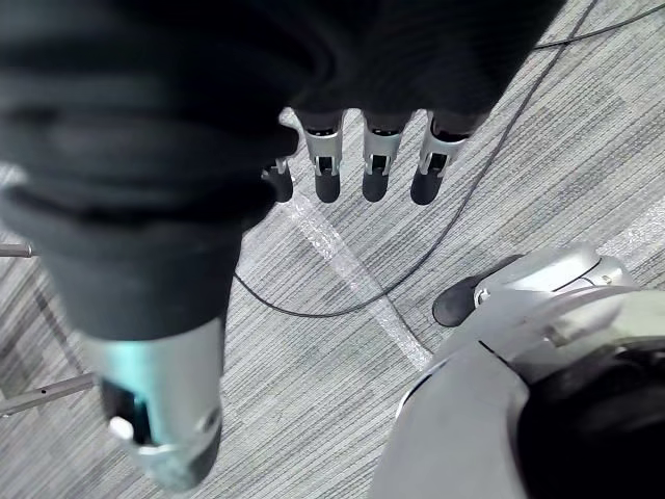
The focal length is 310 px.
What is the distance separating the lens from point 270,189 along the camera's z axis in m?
0.06

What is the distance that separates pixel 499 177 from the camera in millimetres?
543

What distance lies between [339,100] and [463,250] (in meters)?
0.55

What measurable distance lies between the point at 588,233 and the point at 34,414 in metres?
1.54

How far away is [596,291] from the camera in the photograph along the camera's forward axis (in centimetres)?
14.4

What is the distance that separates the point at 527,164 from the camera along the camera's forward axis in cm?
53.0

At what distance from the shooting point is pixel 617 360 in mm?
98

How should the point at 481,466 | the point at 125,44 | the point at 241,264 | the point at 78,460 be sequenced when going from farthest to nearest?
1. the point at 78,460
2. the point at 241,264
3. the point at 481,466
4. the point at 125,44

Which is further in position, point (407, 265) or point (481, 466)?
point (407, 265)

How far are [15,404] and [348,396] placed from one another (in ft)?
2.11

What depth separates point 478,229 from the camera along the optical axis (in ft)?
1.82

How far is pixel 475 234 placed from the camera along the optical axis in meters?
0.56

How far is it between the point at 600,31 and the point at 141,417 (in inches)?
30.05

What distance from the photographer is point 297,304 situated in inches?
26.85

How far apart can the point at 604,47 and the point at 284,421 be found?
2.966 ft

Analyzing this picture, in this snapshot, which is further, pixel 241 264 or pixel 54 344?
pixel 54 344

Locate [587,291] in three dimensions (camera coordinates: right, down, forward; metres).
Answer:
(0.127, 0.014, 0.152)

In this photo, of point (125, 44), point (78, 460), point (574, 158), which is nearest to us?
point (125, 44)

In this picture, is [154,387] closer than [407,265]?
Yes

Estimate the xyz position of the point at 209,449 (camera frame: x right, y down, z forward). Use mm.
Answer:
(-28, 45, 76)

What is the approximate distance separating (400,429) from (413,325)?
0.49m

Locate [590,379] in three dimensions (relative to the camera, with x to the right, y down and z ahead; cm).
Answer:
(8.2, 3.6, 9.7)

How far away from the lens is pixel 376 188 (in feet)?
0.60
